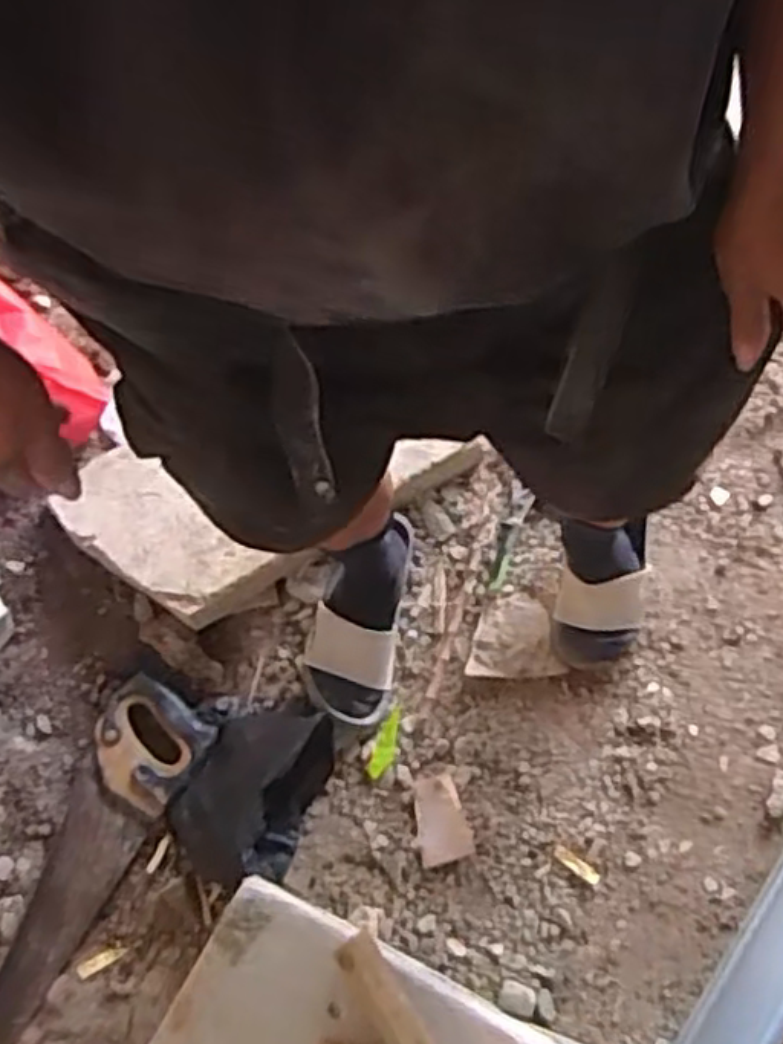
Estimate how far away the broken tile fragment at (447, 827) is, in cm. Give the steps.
Edges: (428, 774), (450, 866)
True size ~ 11.2 cm
Size in the image = sqrt((450 - 428)**2 + (866 - 774)**2) = 95 px
Focal length ~ 980 px
Distance = focal length * true size / size in the image = 980 * 11.2 / 95 = 115.5 cm
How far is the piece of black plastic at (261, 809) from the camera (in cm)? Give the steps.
Edges: (302, 699), (216, 888)
True size ~ 23.7 cm
Size in the image = sqrt((302 - 216)**2 + (888 - 699)**2) = 208 px
Distance = focal length * true size / size in the image = 980 * 23.7 / 208 = 111.7 cm
